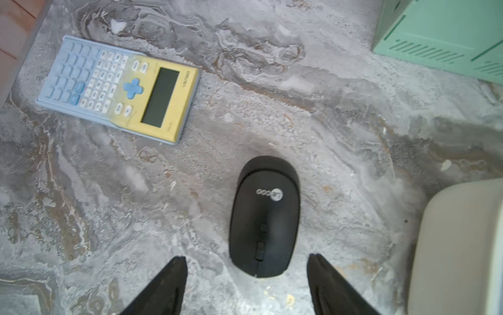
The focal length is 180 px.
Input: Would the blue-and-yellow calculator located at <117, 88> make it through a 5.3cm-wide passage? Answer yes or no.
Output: no
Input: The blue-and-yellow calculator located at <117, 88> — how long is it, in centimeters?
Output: 15.8
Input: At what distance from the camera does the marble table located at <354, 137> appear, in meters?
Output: 0.176
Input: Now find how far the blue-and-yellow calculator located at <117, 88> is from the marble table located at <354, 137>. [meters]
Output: 0.246
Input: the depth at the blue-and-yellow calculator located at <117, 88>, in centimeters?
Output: 18.2
